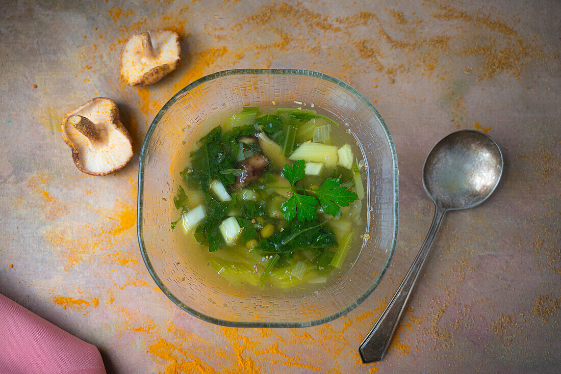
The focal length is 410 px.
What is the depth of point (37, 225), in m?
0.272
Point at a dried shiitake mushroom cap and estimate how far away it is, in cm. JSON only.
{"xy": [97, 137], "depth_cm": 25.4}
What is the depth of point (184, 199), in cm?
22.9
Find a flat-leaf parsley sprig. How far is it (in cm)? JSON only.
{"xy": [310, 203], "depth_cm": 21.5}
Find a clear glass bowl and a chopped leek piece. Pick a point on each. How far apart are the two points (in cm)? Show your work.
Clear glass bowl: at (163, 192), depth ≈ 23.3 cm
Chopped leek piece: at (316, 154), depth ≈ 23.0 cm
Gap across the image ≈ 8.9 cm
Depth gap = 23.3 - 23.0 = 0.3 cm
Total distance = √(gap across the image² + depth gap²) = √(8.9² + 0.3²) = 8.9 cm
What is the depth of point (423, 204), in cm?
26.6
